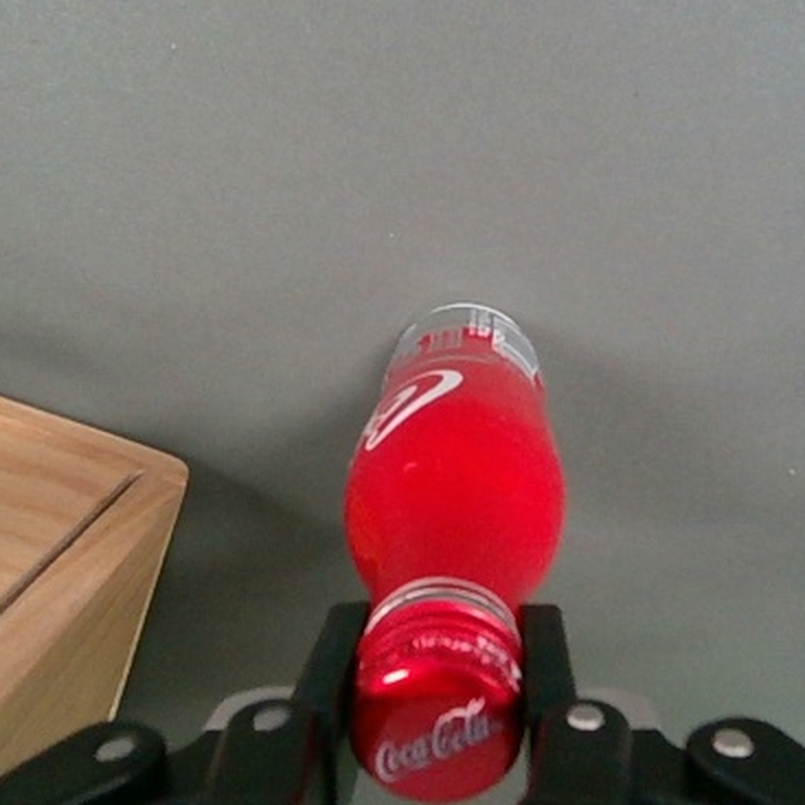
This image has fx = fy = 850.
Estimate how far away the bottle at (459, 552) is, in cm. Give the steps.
Actual size ≈ 4.3 cm
Edge pixels: (349, 552), (556, 552)
Size in the image = 556 − 349 = 207 px
Depth = focal length × actual size ÷ size in the image = 850 × 4.3 ÷ 207 = 17.7 cm
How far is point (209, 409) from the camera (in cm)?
30.5
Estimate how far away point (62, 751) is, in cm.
10.1
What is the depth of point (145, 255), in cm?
28.8
